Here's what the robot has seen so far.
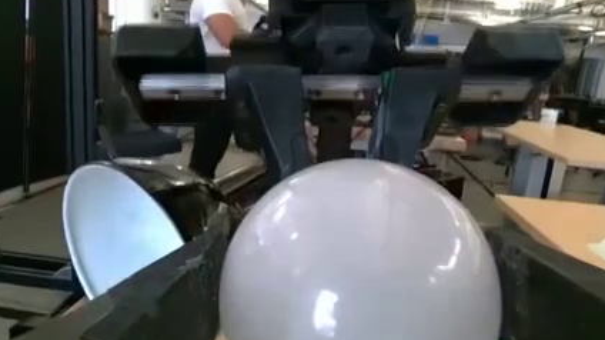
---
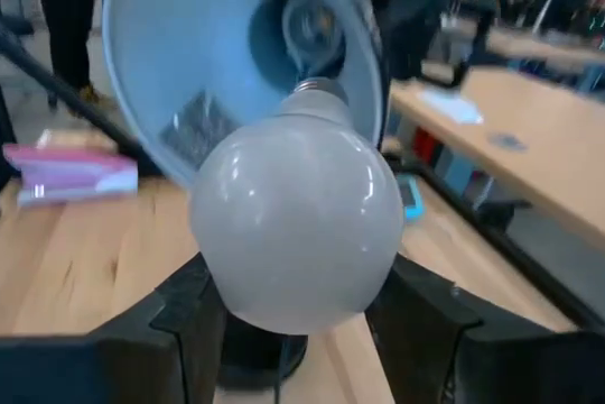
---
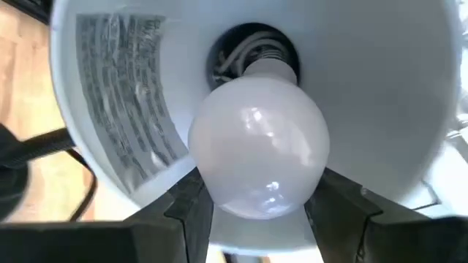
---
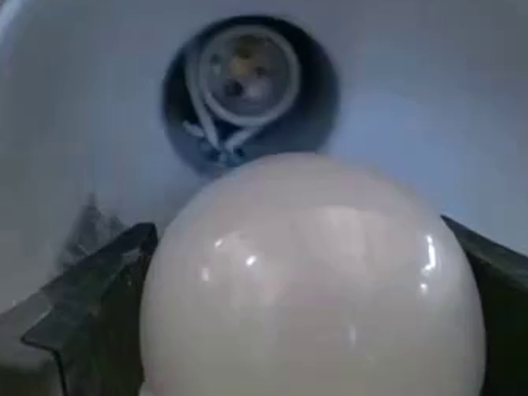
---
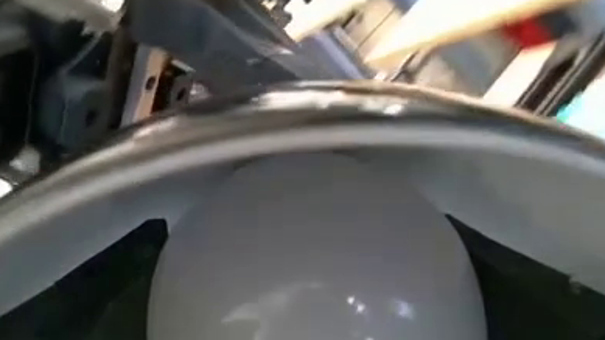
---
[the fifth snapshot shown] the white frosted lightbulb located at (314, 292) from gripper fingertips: 3.3 cm
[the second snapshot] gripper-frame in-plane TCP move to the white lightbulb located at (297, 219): left 0.4 cm / up 2.6 cm
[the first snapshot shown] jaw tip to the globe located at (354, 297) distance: 2.7 cm
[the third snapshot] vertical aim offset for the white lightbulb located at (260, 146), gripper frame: up 2.6 cm
